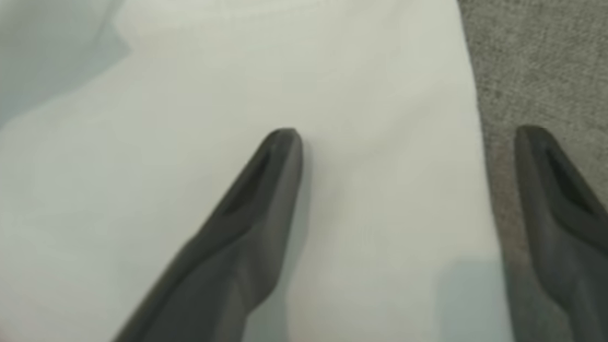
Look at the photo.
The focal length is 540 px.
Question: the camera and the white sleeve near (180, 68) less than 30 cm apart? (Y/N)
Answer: Y

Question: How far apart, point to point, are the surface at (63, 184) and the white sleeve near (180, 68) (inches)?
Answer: ~1.2 in

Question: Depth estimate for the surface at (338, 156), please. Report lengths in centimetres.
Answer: ~10.5 cm

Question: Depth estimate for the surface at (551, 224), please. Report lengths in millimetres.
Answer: ~78 mm

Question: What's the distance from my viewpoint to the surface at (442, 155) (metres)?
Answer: ~0.100 m

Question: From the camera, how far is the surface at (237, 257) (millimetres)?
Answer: ~81 mm

